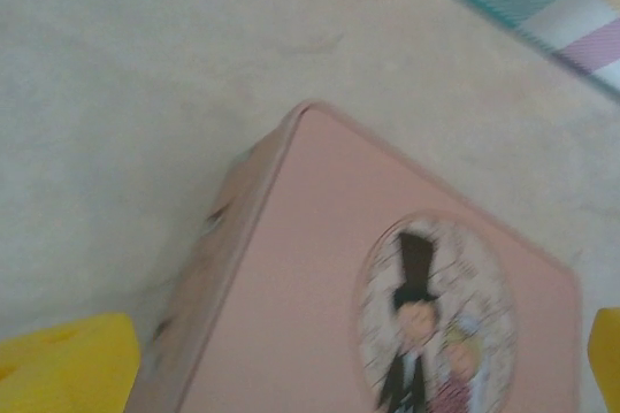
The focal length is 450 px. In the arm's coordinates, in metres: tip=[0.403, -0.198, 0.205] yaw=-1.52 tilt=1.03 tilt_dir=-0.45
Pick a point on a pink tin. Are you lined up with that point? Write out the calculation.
Pink tin: at (350, 300)
Going straight down, the gripper lands at: (195, 343)
Gap right in the picture ≈ 0.067 m
Gap up in the picture ≈ 0.019 m
Picture right, in the arm's axes = (cos(yaw), sin(yaw)) = (cos(-1.52), sin(-1.52)) = (0.051, -0.999)
Picture up, in the arm's axes = (-sin(yaw), cos(yaw)) = (0.999, 0.051)
Move = gap right × picture right + gap up × picture up = 0.067 × (0.051, -0.999) + 0.019 × (0.999, 0.051) = (0.022, -0.066) m
Target = tip + move = (0.403, -0.198) + (0.022, -0.066) = (0.425, -0.264) m
Distance to move = √(0.022² + (-0.066)²) = 0.070 m
Lined up (within 0.02 m)? 0.070 ≥ 0.02, so no
